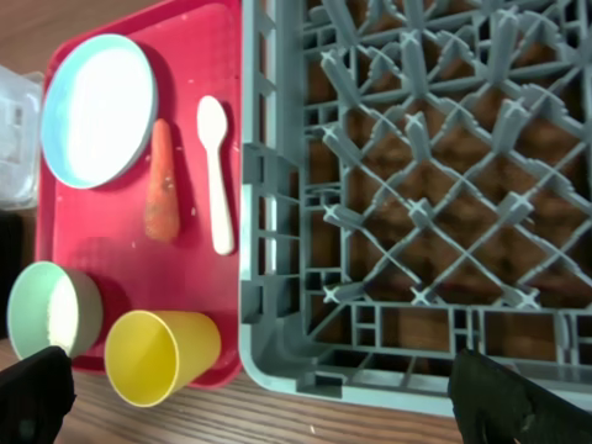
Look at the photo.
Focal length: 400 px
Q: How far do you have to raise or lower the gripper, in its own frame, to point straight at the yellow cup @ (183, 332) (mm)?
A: down by 147 mm
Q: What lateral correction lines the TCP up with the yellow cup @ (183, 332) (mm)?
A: left by 64 mm
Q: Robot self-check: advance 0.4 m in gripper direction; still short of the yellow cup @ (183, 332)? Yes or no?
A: no
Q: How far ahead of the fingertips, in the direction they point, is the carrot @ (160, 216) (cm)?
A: around 28.5 cm
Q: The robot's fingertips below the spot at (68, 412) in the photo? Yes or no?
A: no
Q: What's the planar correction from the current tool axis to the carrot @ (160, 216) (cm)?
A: left by 9.9 cm; down by 8.6 cm
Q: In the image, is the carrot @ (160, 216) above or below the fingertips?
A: above
